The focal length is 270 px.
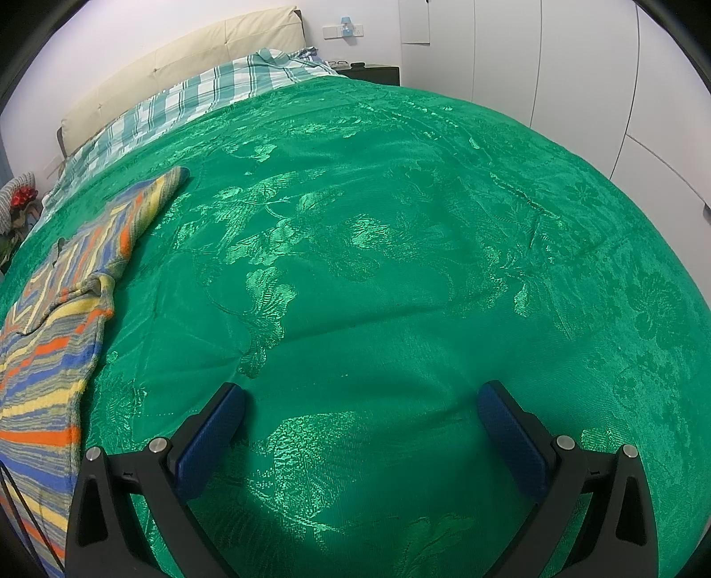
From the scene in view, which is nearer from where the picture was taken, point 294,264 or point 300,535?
point 300,535

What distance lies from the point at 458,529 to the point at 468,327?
0.088 metres

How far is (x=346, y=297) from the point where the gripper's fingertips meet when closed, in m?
0.041

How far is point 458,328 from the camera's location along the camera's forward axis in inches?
4.69

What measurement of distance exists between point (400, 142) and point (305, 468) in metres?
0.274

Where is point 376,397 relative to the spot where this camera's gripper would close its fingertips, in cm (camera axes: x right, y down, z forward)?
(0.6, 0.1, -2.4)

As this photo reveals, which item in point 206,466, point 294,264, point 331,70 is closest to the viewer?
point 206,466

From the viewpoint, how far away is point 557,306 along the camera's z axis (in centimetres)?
11.8

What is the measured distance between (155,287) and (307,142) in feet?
0.711

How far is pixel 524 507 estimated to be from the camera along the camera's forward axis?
68 millimetres

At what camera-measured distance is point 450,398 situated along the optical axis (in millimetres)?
102

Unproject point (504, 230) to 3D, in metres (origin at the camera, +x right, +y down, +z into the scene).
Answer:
(0.093, -0.047, 0.154)

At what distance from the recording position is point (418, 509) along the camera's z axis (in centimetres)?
7.6

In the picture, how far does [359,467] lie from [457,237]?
0.134m

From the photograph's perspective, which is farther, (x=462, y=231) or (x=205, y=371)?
(x=462, y=231)

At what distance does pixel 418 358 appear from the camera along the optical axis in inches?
4.48

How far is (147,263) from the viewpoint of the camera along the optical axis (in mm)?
164

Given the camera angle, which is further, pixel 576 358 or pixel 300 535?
pixel 576 358

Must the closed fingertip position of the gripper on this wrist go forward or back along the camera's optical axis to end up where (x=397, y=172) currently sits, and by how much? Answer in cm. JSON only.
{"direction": "forward", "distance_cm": 7.2}

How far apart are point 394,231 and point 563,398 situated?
0.130 metres

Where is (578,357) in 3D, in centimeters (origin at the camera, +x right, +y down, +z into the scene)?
(10.8, 2.6, 10.0)

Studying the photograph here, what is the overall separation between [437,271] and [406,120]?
245mm

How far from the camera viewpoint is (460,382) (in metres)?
0.105

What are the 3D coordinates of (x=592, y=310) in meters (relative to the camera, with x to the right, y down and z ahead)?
(0.131, 0.004, 0.112)

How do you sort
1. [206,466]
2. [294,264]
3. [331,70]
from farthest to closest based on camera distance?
[331,70]
[294,264]
[206,466]

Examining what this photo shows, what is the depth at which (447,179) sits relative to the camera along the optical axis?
0.191 meters

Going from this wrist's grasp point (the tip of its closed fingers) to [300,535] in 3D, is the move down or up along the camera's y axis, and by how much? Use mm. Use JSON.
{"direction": "down", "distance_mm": 47}
